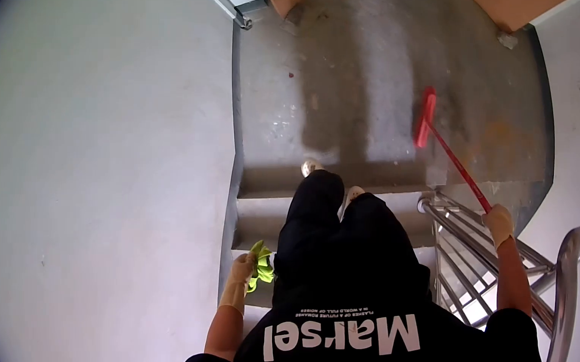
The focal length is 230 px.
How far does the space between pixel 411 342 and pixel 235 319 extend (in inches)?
14.61

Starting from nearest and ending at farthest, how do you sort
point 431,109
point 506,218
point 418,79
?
point 506,218
point 431,109
point 418,79

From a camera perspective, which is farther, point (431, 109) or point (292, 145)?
point (292, 145)

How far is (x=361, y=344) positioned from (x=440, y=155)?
147.5cm

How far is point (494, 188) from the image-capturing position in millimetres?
1314

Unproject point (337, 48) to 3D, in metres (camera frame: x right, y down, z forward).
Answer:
(0.287, -0.841, 1.278)

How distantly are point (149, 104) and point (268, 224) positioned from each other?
3.331 feet

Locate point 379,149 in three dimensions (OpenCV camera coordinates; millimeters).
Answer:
(549, -196, 1349)

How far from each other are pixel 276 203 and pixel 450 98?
1317 mm

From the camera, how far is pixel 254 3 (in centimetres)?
126.9

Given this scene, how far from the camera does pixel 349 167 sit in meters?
1.38

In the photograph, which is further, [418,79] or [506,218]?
[418,79]

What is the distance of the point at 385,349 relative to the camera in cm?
15.6

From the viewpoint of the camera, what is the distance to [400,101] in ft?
4.20

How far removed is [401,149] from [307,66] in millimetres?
785

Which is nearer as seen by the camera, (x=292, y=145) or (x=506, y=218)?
(x=506, y=218)

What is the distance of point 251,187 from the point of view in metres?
1.47

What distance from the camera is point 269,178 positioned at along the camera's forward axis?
1.45 m

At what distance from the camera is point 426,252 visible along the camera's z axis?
3.369 feet

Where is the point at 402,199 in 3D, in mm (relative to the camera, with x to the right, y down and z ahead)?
(616, 103, 1171)

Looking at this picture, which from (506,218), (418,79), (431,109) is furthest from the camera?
(418,79)

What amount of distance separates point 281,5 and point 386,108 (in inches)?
36.92

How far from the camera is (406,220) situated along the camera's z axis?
47.03 inches
